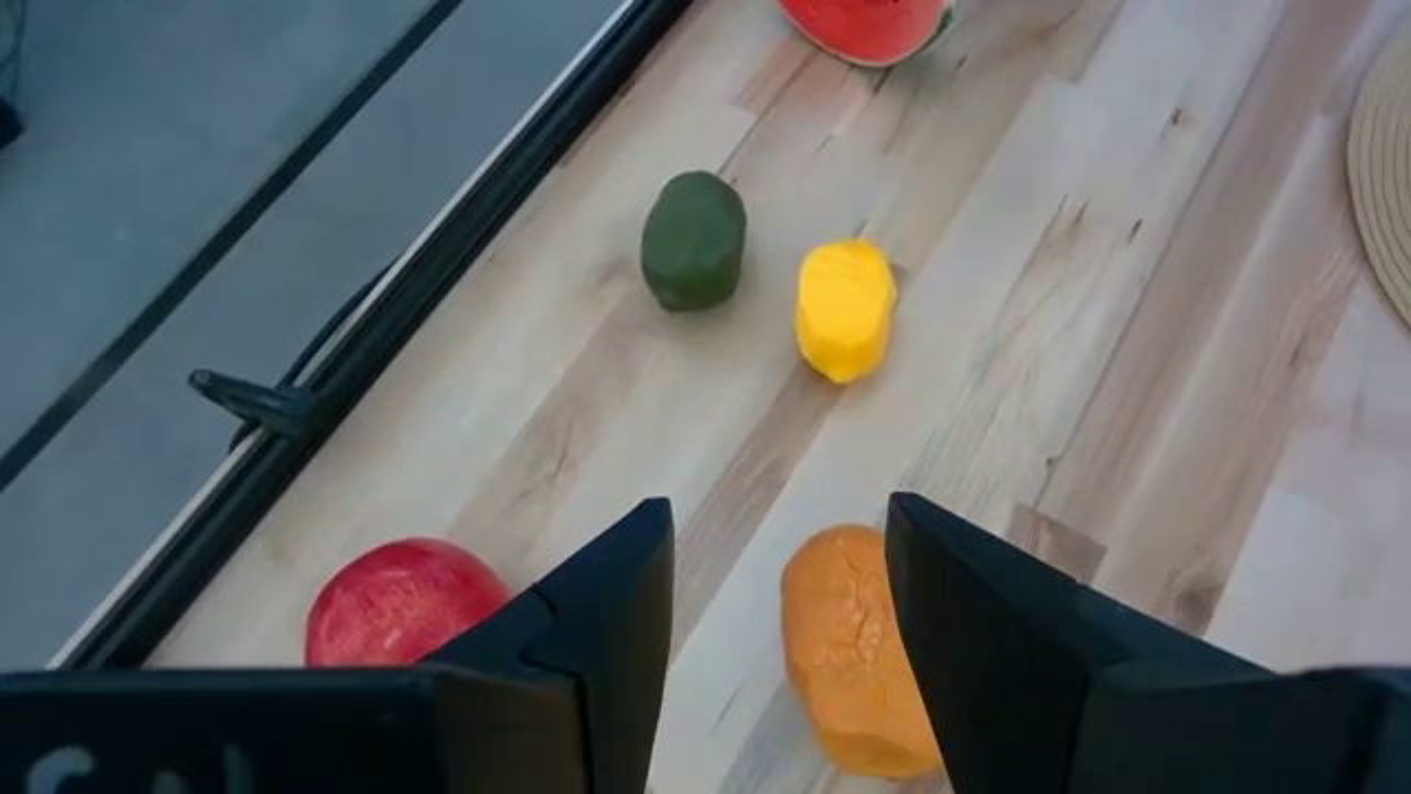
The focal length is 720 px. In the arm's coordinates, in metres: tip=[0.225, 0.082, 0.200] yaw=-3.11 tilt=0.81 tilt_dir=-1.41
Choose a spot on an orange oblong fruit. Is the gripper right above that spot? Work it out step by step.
Orange oblong fruit: at (845, 653)
Going straight down, the gripper lands at: (807, 654)
Offset right in the picture ≈ 0.013 m
Offset up in the picture ≈ 0.000 m
Picture right, in the arm's axes = (cos(yaw), sin(yaw)) = (cos(-3.11), sin(-3.11)) = (-1.000, -0.032)
Picture up, in the arm's axes = (-sin(yaw), cos(yaw)) = (0.032, -1.000)
Move = offset right · picture right + offset up · picture up = 0.013 · (-1.000, -0.032) + 0.000 · (0.032, -1.000) = (-0.013, 0.000) m
New position = tip + move = (0.225, 0.082) + (-0.013, 0.000) = (0.212, 0.082) m
Length of the move = √((-0.013)² + 0.000²) = 0.013 m
Lined up (within 0.02 m)? 0.013 < 0.02, so yes
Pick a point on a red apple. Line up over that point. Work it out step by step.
Red apple: at (413, 592)
Going straight down, the gripper lands at: (807, 654)
Offset right in the picture ≈ -0.148 m
Offset up in the picture ≈ 0.024 m
Picture right, in the arm's axes = (cos(yaw), sin(yaw)) = (cos(-3.11), sin(-3.11)) = (-1.000, -0.032)
Picture up, in the arm's axes = (-sin(yaw), cos(yaw)) = (0.032, -1.000)
Move = offset right · picture right + offset up · picture up = -0.148 · (-1.000, -0.032) + 0.024 · (0.032, -1.000) = (0.149, -0.019) m
New position = tip + move = (0.225, 0.082) + (0.149, -0.019) = (0.374, 0.063) m
Length of the move = √(0.149² + (-0.019)²) = 0.150 m
Lined up already (within 0.02 m)? 0.150 ≥ 0.02, so no
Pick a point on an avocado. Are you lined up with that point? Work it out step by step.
Avocado: at (693, 234)
Going straight down, the gripper lands at: (807, 654)
Offset right in the picture ≈ -0.043 m
Offset up in the picture ≈ 0.194 m
Picture right, in the arm's axes = (cos(yaw), sin(yaw)) = (cos(-3.11), sin(-3.11)) = (-1.000, -0.032)
Picture up, in the arm's axes = (-sin(yaw), cos(yaw)) = (0.032, -1.000)
Move = offset right · picture right + offset up · picture up = -0.043 · (-1.000, -0.032) + 0.194 · (0.032, -1.000) = (0.049, -0.193) m
New position = tip + move = (0.225, 0.082) + (0.049, -0.193) = (0.274, -0.111) m
Length of the move = √(0.049² + (-0.193)²) = 0.199 m
Lined up (within 0.02 m)? 0.199 ≥ 0.02, so no
